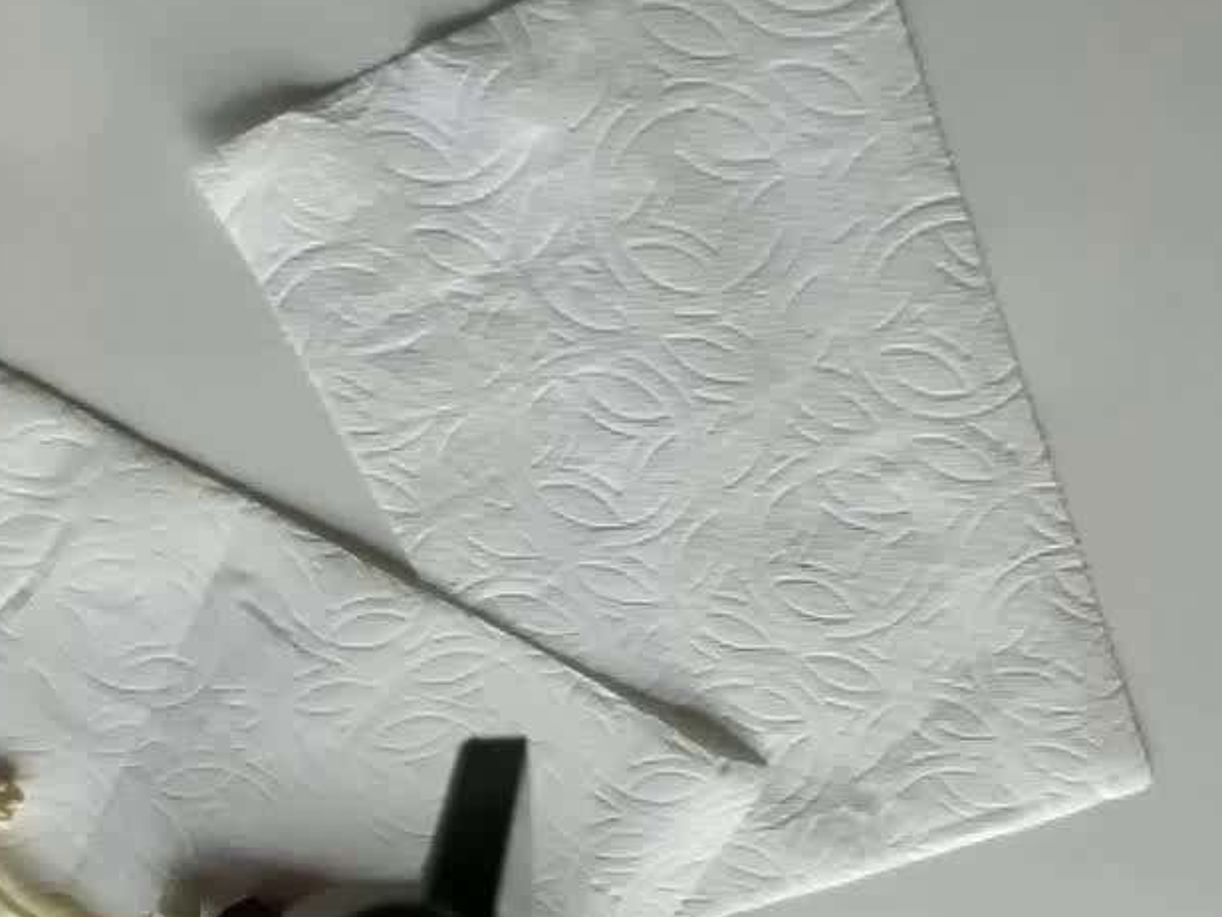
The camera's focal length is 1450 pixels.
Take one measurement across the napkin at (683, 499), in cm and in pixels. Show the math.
Real span ≈ 28.3 cm
Opposite edges: (519, 5), (813, 887)
Span in the image = √((813 - 519)² + (887 - 5)²) = 930 px
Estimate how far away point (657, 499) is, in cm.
42.4
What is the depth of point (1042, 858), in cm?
47.6
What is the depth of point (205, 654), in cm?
45.6
